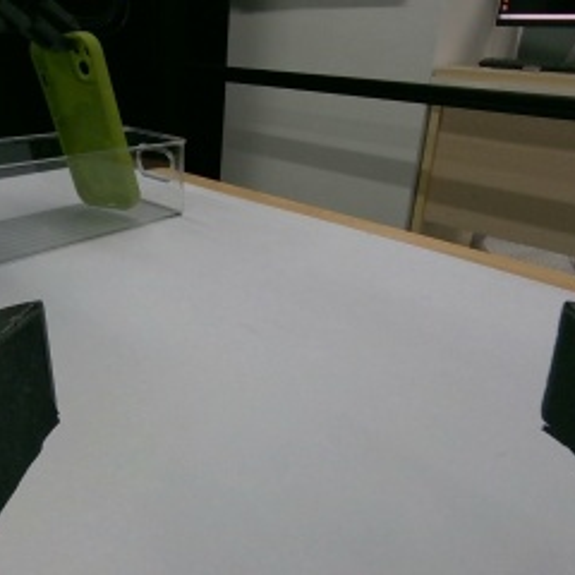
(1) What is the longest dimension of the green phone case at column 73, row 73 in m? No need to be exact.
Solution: 0.13
